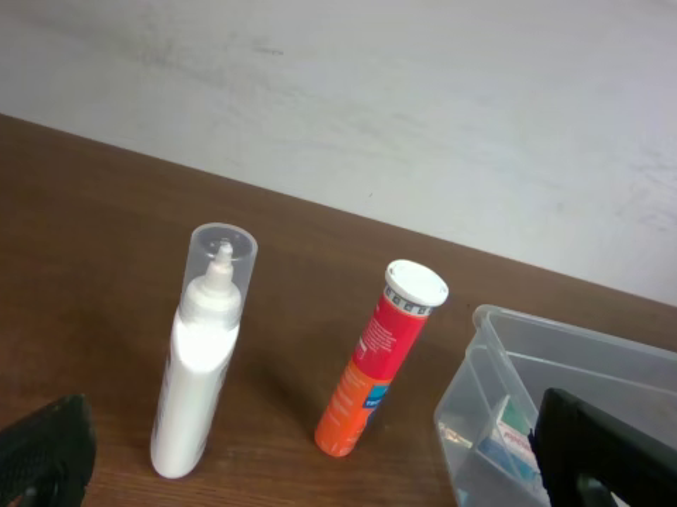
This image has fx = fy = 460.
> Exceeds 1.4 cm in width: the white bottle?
Yes
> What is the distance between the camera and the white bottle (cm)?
Approx. 20 cm
